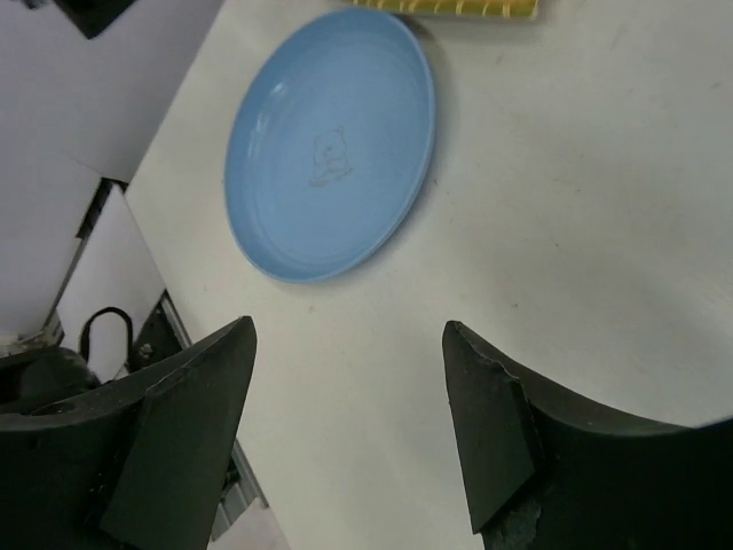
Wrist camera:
Need to know how much deeper the light blue plate at pixel (x=333, y=142) is than the spot at (x=513, y=114).
Options: 4.1 cm | 7.8 cm | 27.8 cm | 14.7 cm
Answer:
7.8 cm
Need to know how much deeper the spot at (x=496, y=21) is than the spot at (x=552, y=313).
Options: 3.9 cm | 2.2 cm
Answer:
3.9 cm
Need to know how much deeper the spot at (x=641, y=386) is than the spot at (x=550, y=529).
Options: 24.0 cm | 14.4 cm
Answer:
14.4 cm
Need to know how much deeper the spot at (x=536, y=193) is than the spot at (x=141, y=393).
Options: 17.0 cm | 9.1 cm | 59.5 cm | 31.8 cm
Answer:
17.0 cm
distance the spot at (x=536, y=193) and the light blue plate at pixel (x=333, y=142)
Options: 16.3 cm | 7.7 cm
Answer:
16.3 cm
